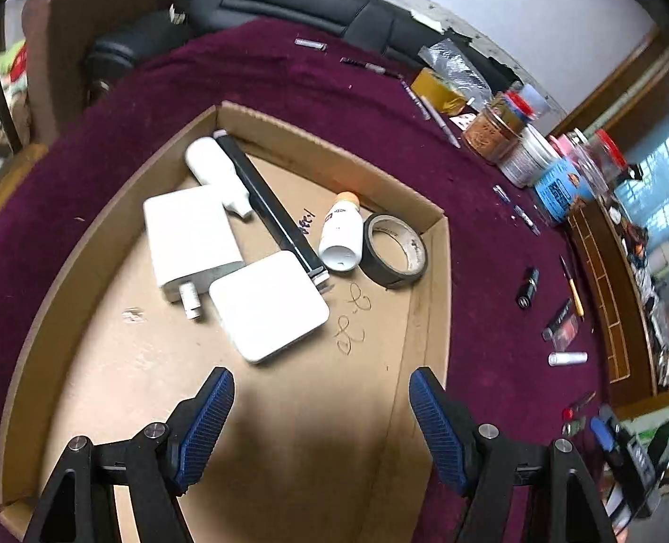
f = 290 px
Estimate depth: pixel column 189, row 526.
Roughly 8.9 centimeters.

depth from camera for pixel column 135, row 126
18.2 centimeters, roughly.

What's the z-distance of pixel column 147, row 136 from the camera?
I'd say 18.4 centimeters.

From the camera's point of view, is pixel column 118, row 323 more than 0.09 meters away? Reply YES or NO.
YES.

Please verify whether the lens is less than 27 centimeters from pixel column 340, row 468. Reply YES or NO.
YES.

